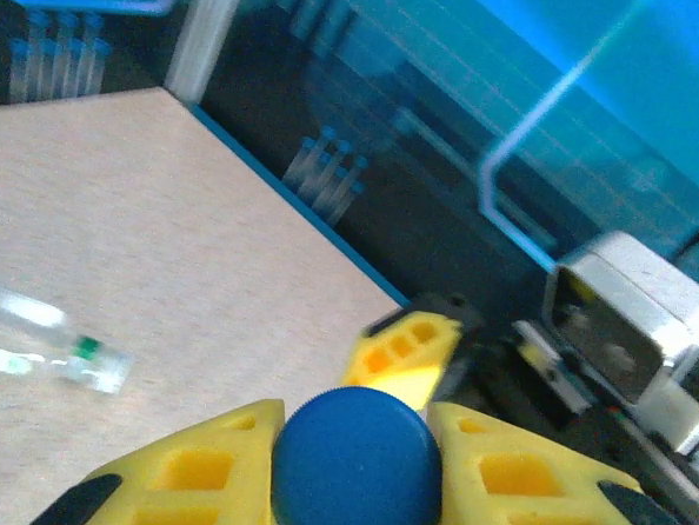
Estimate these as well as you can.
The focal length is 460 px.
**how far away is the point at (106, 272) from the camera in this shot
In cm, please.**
52.0 centimeters

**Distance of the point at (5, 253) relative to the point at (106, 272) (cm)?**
9.6 centimeters

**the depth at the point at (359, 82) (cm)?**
68.9 centimeters

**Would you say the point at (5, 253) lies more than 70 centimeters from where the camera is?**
no

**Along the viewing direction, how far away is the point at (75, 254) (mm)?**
514 millimeters

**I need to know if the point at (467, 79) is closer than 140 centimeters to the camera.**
yes

